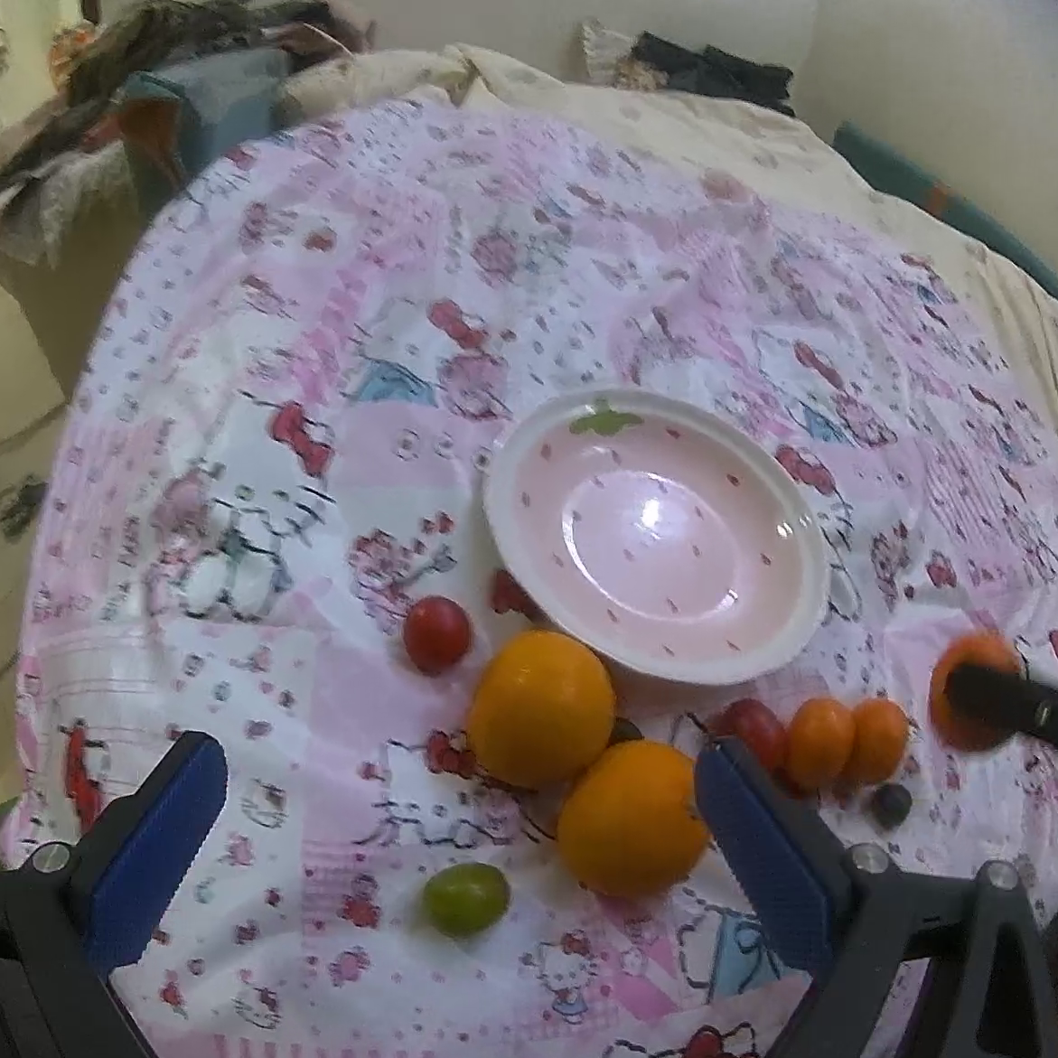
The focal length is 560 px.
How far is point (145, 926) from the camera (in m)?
0.066
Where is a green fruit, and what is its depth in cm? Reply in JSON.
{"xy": [464, 896], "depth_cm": 17.3}
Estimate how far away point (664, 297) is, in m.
0.410
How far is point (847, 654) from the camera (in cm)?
25.8
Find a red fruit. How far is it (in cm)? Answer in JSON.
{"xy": [435, 634], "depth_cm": 23.5}
